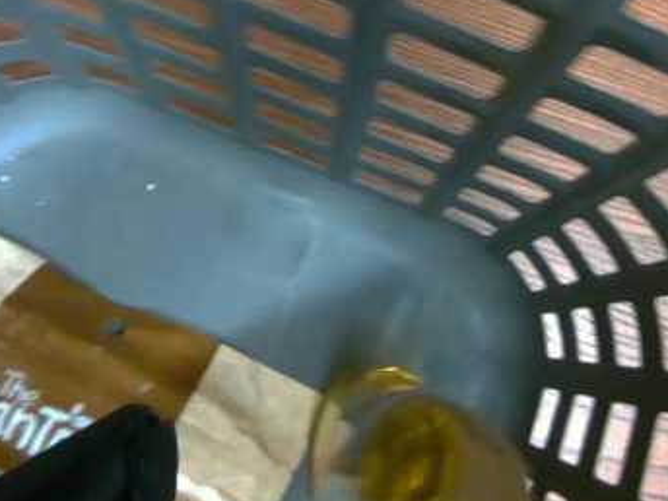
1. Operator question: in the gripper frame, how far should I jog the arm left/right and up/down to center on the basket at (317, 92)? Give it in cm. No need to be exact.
left 3 cm / up 3 cm
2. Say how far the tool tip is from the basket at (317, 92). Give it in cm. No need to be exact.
11 cm
